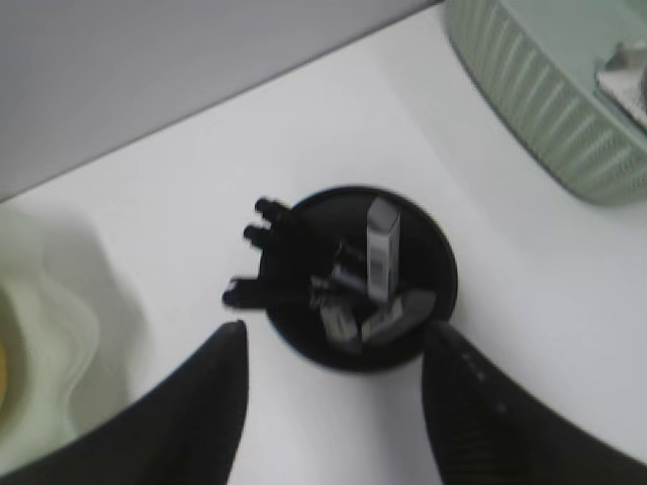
**Question:** State the lateral offset of the pen holder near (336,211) with respect to the gripper tips.
**Answer:** 0.002 metres to the right or so.

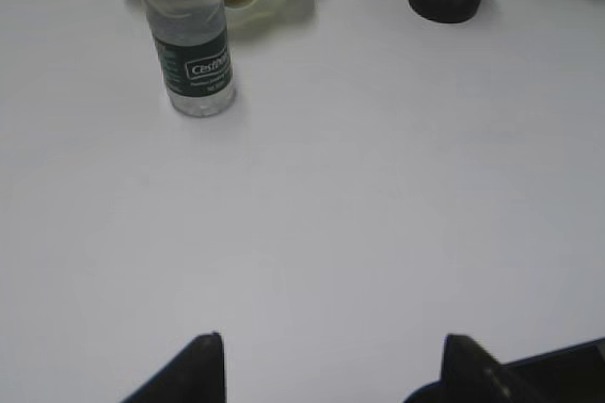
**Question:** State the lateral offset of the bottle near (186,21) with respect to the gripper tips.
**Answer:** 0.098 metres to the left or so.

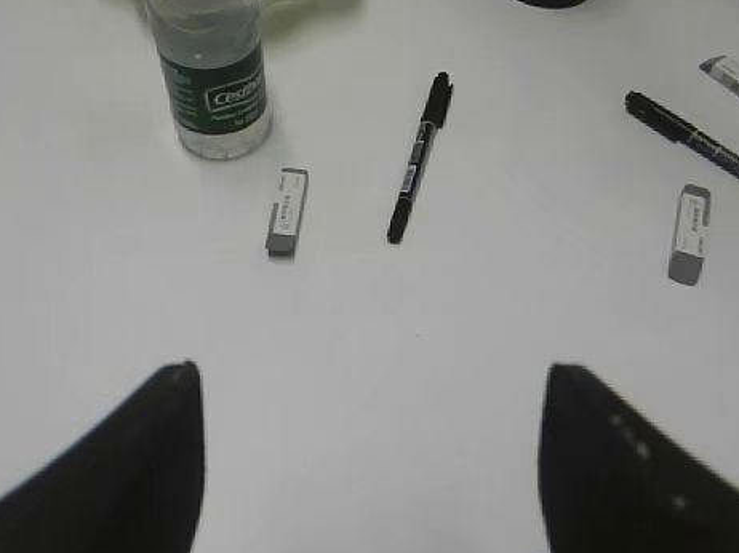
**Question:** State the lateral offset of the eraser near (290,202) with respect to the gripper tips.
**Answer:** 0.040 metres to the left or so.

